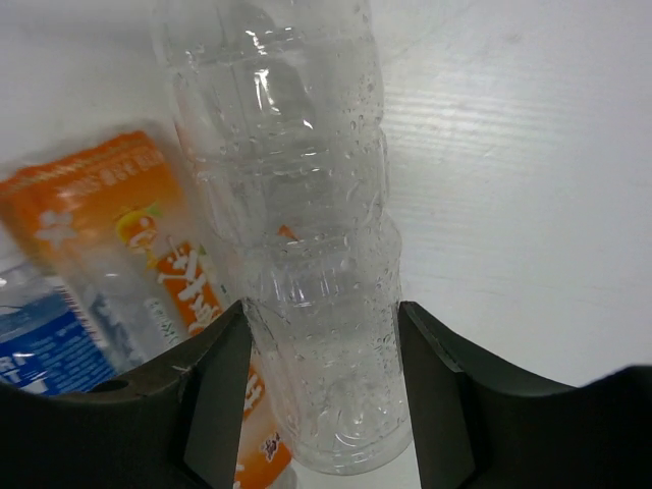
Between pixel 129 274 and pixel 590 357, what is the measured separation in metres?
0.25

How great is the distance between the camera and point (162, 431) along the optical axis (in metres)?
0.07

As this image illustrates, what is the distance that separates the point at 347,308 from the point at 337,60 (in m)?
0.10

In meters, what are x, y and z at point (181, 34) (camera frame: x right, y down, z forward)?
(-0.060, -0.086, 0.159)

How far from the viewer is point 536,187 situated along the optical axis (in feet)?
0.64

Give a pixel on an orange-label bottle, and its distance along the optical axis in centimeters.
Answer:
[132, 234], 15.7 centimeters

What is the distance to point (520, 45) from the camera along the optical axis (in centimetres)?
17.2

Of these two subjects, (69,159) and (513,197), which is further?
(513,197)

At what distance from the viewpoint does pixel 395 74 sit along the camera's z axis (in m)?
0.18

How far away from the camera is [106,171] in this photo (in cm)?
15.1

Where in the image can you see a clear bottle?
[306, 234]

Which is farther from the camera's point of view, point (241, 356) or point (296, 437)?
point (296, 437)

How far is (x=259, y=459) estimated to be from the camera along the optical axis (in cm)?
18.5

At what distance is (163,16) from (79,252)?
0.337 ft

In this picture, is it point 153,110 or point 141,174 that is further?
point 153,110

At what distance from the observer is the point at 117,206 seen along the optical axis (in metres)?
0.15

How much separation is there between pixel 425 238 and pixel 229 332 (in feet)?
0.40

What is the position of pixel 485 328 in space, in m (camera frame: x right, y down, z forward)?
(0.086, 0.045, 0.222)

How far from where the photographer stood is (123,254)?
156 mm
